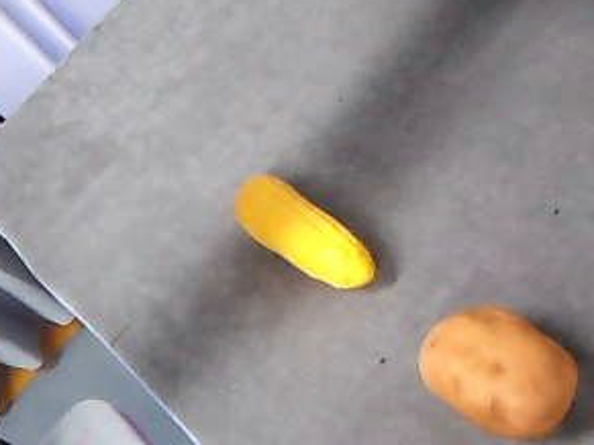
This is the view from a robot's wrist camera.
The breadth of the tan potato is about 0.057m.
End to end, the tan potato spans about 0.084m.
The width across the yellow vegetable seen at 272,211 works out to 0.041m.
